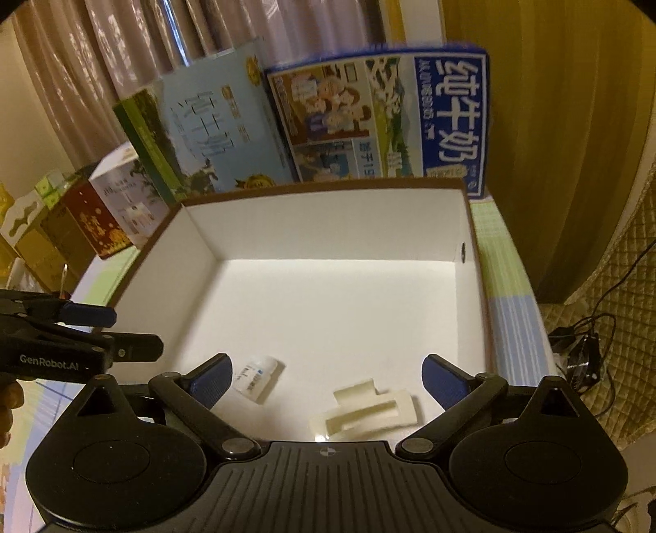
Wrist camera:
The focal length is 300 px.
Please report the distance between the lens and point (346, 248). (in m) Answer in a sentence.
The z-distance from the camera to point (346, 248) is 0.369m.
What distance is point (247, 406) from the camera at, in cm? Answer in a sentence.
Point (247, 406) sits 29.0cm from the camera.
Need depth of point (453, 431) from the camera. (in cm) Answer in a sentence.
The camera is separated from point (453, 431) by 6.1cm.
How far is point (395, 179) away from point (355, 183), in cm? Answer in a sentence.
The vector from point (395, 179) to point (355, 183) has a length of 4.1cm.
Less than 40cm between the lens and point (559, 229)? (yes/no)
No
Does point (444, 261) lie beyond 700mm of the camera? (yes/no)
No
